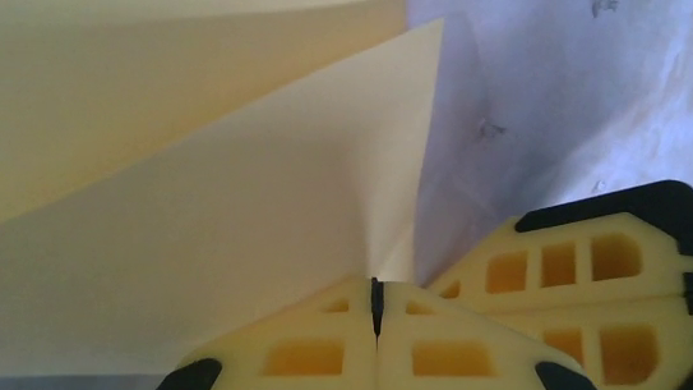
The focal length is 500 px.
the paper at (206,69) target offset from fingertips	left by 2.4 centimetres / up by 4.8 centimetres / back by 0.3 centimetres
